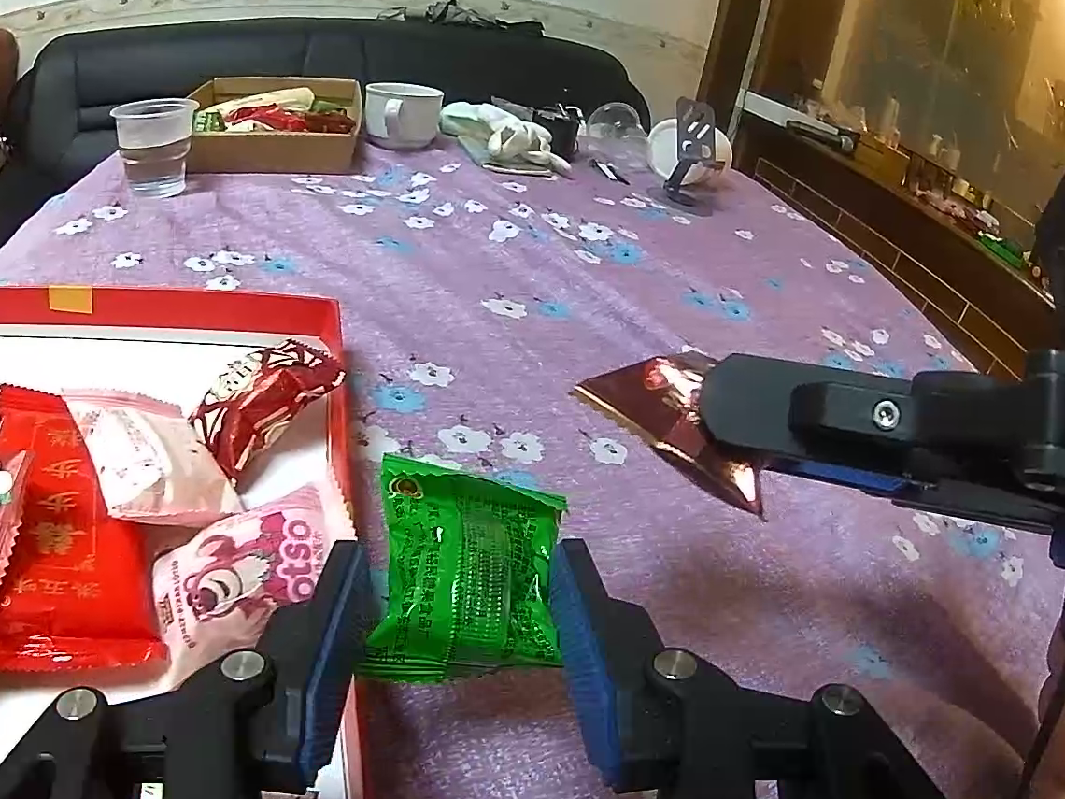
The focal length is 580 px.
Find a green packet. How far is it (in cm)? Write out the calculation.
Pixel: (467, 542)
Edges: (458, 676), (481, 477)
Span in the image = sqrt((481 - 458)^2 + (676 - 477)^2) = 200 px
Real span: about 4.5 cm
Distance = focal length * real span / span in the image = 580 * 4.5 / 200 = 13.1 cm
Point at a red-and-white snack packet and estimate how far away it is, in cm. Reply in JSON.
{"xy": [218, 588], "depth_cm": 13.7}
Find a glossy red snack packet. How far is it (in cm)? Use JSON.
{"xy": [73, 601], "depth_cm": 12.4}
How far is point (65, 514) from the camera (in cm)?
14.3
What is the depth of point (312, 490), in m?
0.17
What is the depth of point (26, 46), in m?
1.16
